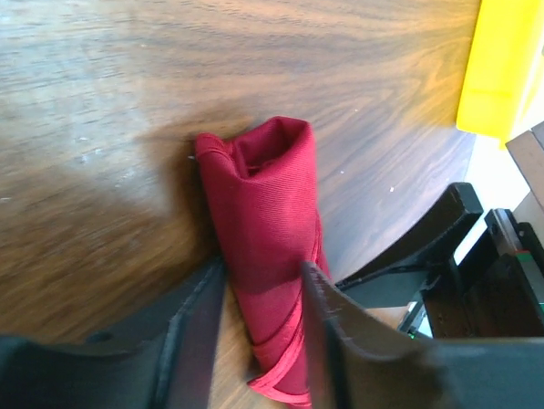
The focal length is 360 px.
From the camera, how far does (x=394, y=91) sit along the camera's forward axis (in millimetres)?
247

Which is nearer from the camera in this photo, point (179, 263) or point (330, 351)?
point (330, 351)

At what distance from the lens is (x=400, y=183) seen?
0.323 meters

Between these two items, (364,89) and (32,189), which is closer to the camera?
(32,189)

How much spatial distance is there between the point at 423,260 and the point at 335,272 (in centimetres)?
8.0

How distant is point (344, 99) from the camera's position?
7.74 inches

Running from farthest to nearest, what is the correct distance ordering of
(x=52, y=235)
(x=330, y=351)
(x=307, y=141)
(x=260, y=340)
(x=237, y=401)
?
(x=237, y=401), (x=260, y=340), (x=307, y=141), (x=52, y=235), (x=330, y=351)

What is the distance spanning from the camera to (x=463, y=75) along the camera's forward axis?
1.259 ft

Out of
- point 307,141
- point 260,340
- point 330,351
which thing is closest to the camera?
point 330,351

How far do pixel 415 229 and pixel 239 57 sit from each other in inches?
5.18

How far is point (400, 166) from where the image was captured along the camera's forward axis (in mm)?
308

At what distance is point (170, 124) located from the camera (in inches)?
4.50

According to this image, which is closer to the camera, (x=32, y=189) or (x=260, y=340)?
(x=32, y=189)

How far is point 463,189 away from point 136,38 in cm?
15.7

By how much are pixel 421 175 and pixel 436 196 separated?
106 mm

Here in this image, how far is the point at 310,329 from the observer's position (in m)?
0.103

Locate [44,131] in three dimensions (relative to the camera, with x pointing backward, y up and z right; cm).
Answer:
(-8.7, 1.8, -5.5)

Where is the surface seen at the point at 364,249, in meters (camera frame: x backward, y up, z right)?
(-0.298, -0.038, 0.078)

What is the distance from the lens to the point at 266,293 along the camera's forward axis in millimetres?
150

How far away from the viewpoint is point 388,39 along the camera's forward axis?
0.709ft

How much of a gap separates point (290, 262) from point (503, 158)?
0.619m

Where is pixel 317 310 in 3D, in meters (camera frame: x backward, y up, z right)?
(-0.092, -0.028, 0.012)

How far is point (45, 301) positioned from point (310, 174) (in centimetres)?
9.2
